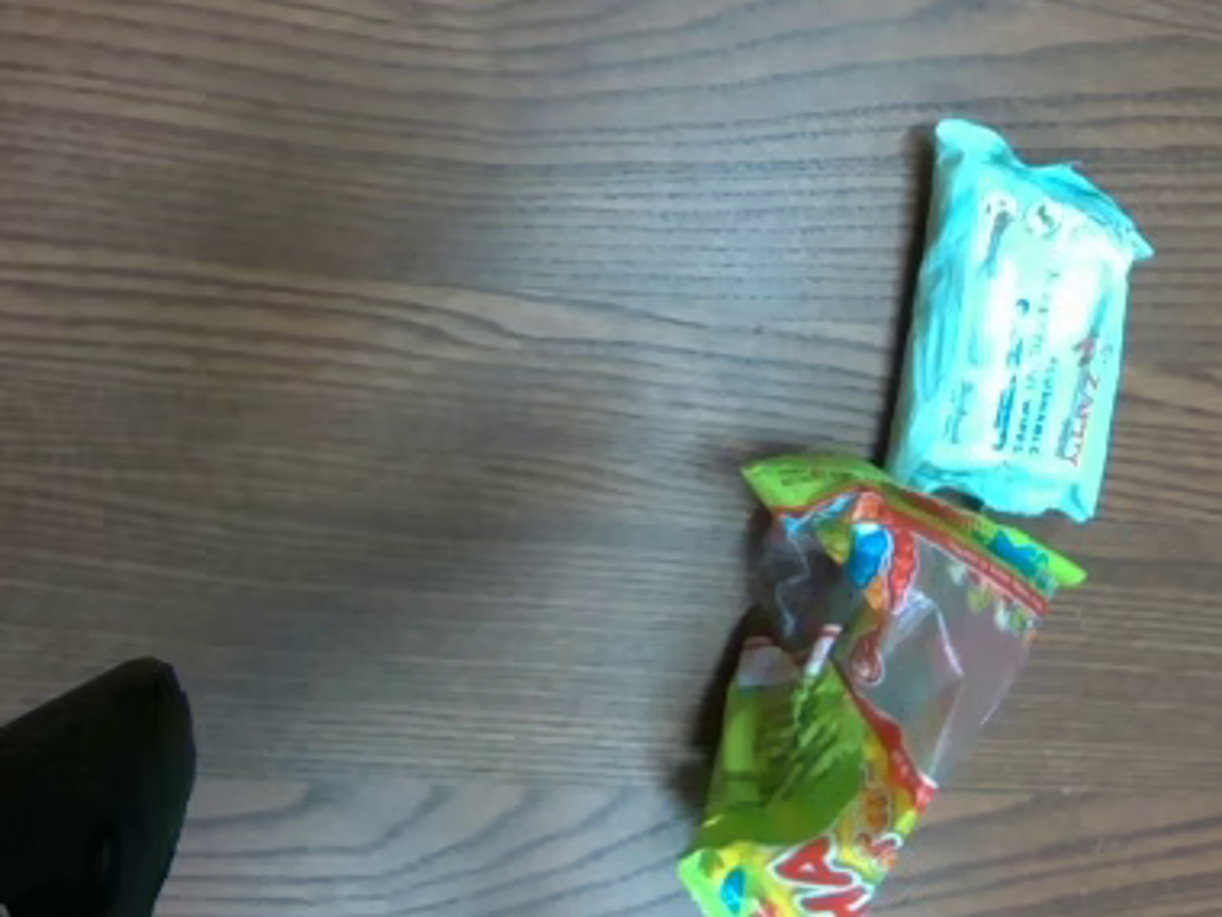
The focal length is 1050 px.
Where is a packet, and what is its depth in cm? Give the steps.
Position in the image: (1001, 426)
Endpoints: (997, 511), (1046, 170)
Span in pixels = sqrt((1046 - 997)^2 + (511 - 170)^2) = 345 px
True span: about 11.3 cm
Distance from the camera = focal length * true span / span in pixels = 1050 * 11.3 / 345 = 34.4 cm
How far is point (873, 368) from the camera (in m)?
0.362
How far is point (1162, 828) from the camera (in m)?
0.397
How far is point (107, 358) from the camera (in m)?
0.314
